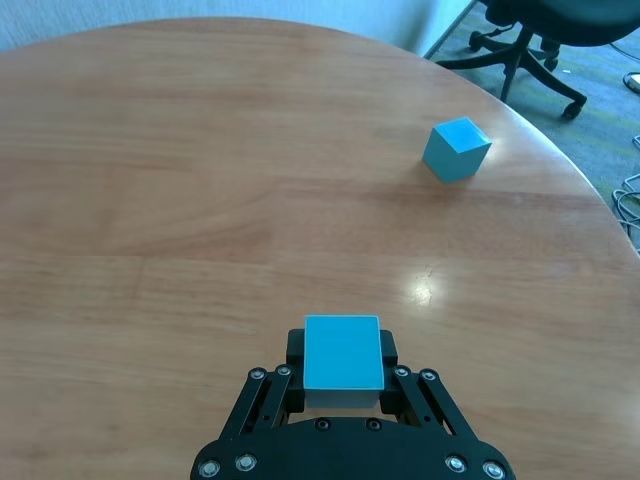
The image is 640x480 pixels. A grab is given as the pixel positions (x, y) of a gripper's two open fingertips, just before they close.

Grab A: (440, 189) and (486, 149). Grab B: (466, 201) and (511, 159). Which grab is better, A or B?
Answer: A

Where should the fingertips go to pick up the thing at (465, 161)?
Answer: [[423, 131], [468, 194]]

